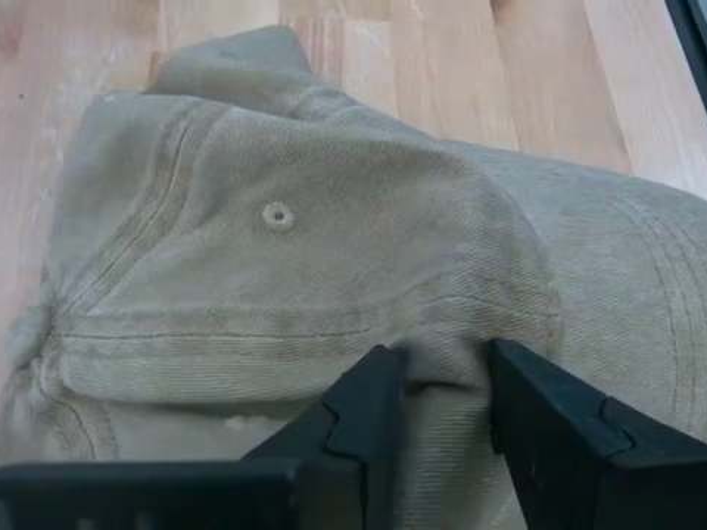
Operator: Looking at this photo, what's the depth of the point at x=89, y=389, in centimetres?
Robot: Roughly 12 centimetres from the viewpoint.
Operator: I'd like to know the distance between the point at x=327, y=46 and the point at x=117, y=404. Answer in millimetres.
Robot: Approximately 151 millimetres.
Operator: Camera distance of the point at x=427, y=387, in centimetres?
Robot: 10 centimetres from the camera.
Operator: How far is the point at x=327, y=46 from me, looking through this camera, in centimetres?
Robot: Close to 19 centimetres.
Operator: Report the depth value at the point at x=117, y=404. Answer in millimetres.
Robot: Estimated at 122 millimetres.
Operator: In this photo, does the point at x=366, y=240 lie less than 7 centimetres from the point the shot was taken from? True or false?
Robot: False.
